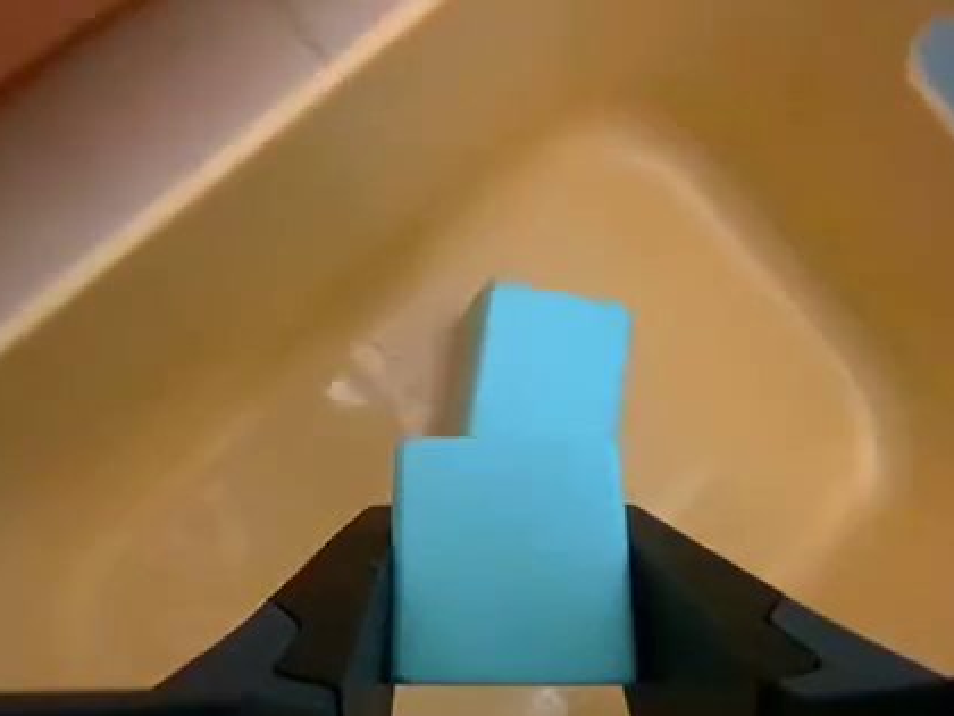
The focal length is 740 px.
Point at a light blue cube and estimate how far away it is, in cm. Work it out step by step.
Location: (507, 558)
Edges: (513, 435), (513, 683)
Size in pixels = 683 - 435 = 248 px
Real size ≈ 3.0 cm
Distance = focal length × real size / size in pixels = 740 × 3.0 / 248 = 9.0 cm
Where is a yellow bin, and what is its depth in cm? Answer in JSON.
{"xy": [787, 342], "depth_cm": 17.3}
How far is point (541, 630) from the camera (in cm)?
8.6
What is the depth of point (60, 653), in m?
0.143
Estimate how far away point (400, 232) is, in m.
0.148
